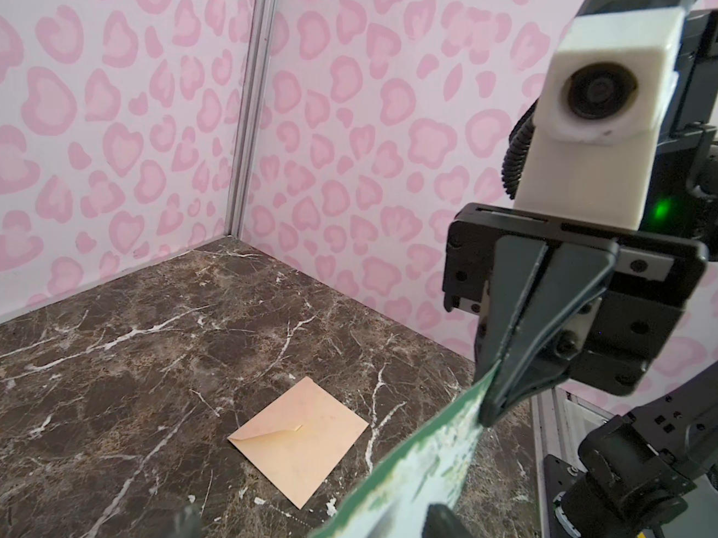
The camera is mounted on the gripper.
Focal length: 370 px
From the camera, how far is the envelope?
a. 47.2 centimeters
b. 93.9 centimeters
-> a.
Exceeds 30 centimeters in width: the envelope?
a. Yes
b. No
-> b.
